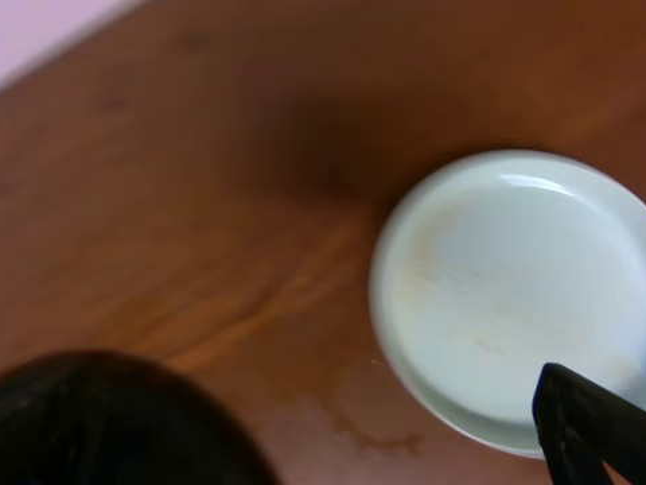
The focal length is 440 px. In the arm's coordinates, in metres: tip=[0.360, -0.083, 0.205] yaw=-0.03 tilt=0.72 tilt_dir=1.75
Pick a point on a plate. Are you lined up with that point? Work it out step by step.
Plate: pixel (530, 270)
Where the gripper would land, going straight down: (371, 376)
Offset right in the image ≈ 0.111 m
Offset up in the image ≈ 0.071 m
Image right, in the arm's axes = (cos(yaw), sin(yaw)) = (cos(-0.03), sin(-0.03)) = (1.000, -0.030)
Image up, in the arm's axes = (-sin(yaw), cos(yaw)) = (0.030, 1.000)
Move = offset right · image right + offset up · image up = 0.111 · (1.000, -0.030) + 0.071 · (0.030, 1.000) = (0.113, 0.068) m
Target = tip + move = (0.360, -0.083) + (0.113, 0.068) = (0.473, -0.015) m
Distance to move = √(0.113² + 0.068²) = 0.132 m
Lined up (within 0.02 m)? 0.132 ≥ 0.02, so no
